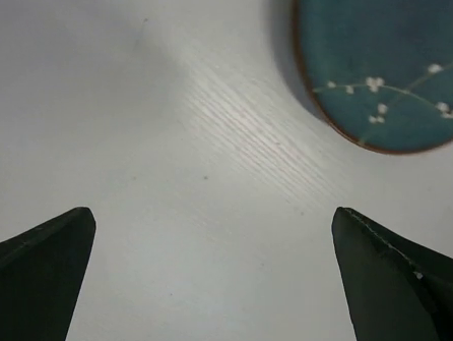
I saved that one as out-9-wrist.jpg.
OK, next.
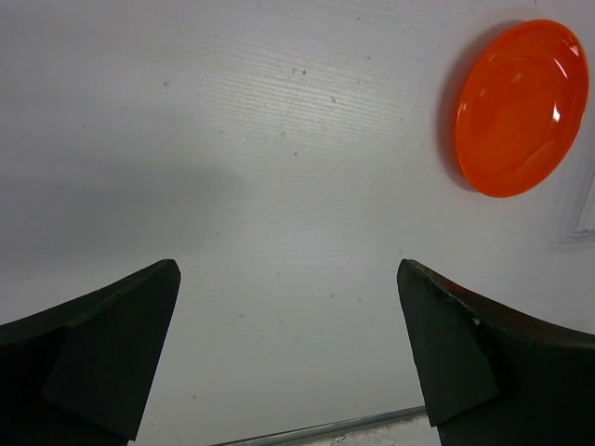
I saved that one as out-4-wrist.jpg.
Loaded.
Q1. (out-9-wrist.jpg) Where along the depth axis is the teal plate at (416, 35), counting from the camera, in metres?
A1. Somewhere near 0.309m.

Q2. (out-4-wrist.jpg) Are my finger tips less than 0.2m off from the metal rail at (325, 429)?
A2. no

